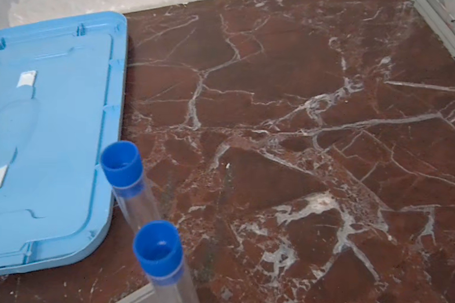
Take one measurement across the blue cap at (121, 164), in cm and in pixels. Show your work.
True size ≈ 1.8 cm
Endpoints: (113, 142), (130, 185)
Size in the image = √((130 - 113)² + (185 - 142)²) = 46 px
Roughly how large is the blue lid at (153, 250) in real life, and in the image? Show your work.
True size ≈ 1.5 cm
Endpoints: (135, 255), (180, 243)
Size in the image = √((180 - 135)² + (255 - 243)²) = 47 px
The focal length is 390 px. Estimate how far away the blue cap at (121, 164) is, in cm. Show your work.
Distance = focal length · true size / size in the image = 390 · 1.8 / 46 = 15.3 cm
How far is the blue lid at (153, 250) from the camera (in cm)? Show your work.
Distance = focal length · true size / size in the image = 390 · 1.5 / 47 = 12.4 cm
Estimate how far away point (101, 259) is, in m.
0.316
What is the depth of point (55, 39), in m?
0.517
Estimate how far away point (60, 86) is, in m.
0.453
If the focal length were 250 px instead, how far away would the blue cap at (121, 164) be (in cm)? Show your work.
Distance = focal length · true size / size in the image = 250 · 1.8 / 46 = 9.8 cm
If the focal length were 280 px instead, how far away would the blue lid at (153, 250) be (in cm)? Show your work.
Distance = focal length · true size / size in the image = 280 · 1.5 / 47 = 8.9 cm
